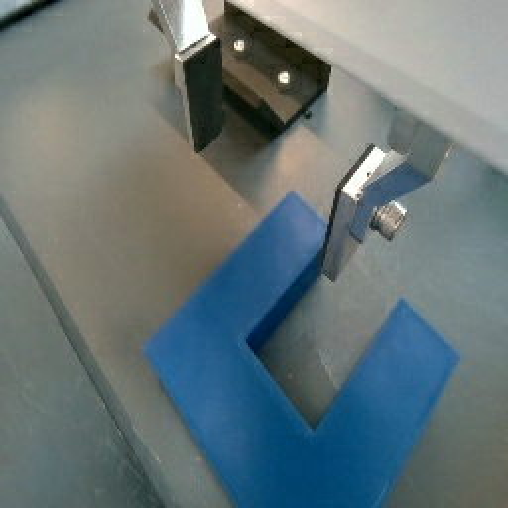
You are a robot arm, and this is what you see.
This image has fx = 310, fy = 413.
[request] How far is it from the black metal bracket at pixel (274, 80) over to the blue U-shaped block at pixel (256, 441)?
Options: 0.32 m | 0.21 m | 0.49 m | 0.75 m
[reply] 0.21 m
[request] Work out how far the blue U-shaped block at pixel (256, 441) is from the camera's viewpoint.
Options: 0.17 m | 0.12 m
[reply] 0.12 m
